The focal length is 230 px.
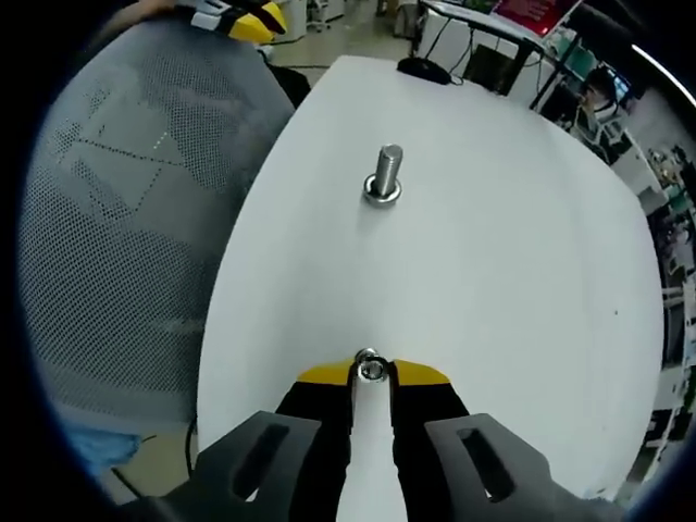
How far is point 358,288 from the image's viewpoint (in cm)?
20.2

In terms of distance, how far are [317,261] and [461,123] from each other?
31.1 centimetres

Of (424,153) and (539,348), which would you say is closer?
(539,348)

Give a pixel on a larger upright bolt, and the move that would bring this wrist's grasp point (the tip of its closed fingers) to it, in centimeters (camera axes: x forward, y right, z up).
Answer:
(383,174), offset (6.3, 0.7, 13.1)

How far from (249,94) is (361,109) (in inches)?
6.46

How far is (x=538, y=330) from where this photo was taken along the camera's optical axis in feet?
0.645

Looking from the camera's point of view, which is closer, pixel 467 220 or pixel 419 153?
pixel 467 220

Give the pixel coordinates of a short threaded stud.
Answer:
(365, 356)

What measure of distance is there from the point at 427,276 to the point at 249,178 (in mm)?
241

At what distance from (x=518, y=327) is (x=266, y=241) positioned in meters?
0.274

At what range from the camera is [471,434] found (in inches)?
1.81

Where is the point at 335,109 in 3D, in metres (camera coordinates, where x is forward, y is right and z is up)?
(0.285, -0.040, 0.225)

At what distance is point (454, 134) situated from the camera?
283 mm

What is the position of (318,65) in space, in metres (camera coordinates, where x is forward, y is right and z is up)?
(1.608, -0.438, 1.913)

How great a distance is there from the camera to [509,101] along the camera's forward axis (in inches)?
14.24

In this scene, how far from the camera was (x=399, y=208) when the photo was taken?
0.758 ft

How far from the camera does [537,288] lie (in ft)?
0.697

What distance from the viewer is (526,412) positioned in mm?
165

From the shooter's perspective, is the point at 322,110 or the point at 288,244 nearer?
the point at 288,244
